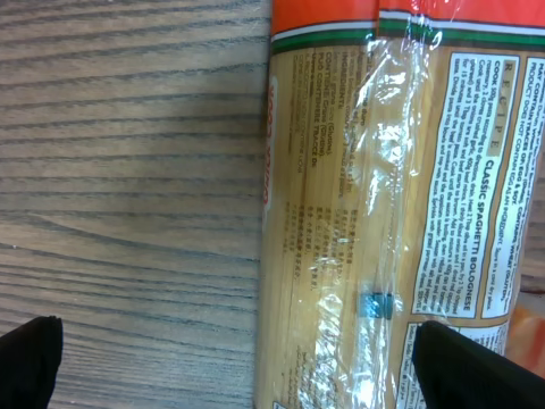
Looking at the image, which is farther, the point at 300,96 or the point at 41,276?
the point at 41,276

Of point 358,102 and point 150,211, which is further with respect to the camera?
point 150,211

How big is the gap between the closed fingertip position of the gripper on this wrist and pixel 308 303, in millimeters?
31

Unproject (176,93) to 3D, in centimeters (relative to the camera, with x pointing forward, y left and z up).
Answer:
(13.2, 3.5, 4.1)

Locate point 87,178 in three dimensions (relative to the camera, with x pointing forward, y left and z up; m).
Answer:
(0.138, 0.072, 0.010)

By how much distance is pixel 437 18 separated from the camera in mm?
96

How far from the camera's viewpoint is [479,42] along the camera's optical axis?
0.098 metres

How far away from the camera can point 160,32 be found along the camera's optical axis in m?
0.128

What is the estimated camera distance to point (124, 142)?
136mm

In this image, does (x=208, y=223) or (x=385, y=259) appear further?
(x=208, y=223)

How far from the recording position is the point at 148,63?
130 mm

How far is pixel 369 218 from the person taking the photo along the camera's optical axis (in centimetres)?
10.8

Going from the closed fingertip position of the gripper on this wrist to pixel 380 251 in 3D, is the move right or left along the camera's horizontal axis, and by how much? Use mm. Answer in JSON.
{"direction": "right", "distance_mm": 40}

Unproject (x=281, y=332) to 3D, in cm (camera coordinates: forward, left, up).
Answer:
(12.4, -0.3, -4.3)

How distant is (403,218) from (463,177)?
19mm

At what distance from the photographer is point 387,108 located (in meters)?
0.101

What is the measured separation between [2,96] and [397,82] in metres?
0.140

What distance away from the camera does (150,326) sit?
15.1cm

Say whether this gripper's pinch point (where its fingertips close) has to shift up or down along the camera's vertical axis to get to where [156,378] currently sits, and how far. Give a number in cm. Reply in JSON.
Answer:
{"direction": "down", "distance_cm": 4.2}

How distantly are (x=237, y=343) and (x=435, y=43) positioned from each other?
4.99 inches

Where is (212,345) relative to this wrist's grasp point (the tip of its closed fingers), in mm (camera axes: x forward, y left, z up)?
(59, 16, -25)

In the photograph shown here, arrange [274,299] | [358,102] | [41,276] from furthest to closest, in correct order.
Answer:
[41,276] > [274,299] > [358,102]

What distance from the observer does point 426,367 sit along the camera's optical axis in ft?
0.305

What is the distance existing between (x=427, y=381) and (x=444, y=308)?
0.028 m

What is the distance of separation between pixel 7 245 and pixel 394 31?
16.1 centimetres

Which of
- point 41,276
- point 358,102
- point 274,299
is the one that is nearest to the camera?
point 358,102
